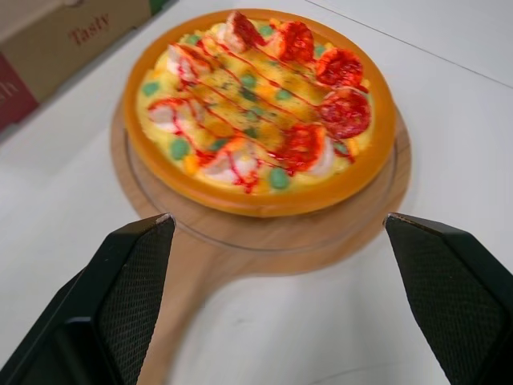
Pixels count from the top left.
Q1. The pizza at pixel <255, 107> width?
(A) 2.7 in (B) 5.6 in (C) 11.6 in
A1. (B) 5.6 in

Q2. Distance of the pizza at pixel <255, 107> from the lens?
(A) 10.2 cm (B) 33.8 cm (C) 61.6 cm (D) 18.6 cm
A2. (D) 18.6 cm

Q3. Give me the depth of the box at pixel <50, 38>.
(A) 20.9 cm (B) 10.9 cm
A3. (A) 20.9 cm

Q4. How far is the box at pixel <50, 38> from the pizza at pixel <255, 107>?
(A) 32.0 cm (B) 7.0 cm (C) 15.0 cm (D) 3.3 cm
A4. (C) 15.0 cm

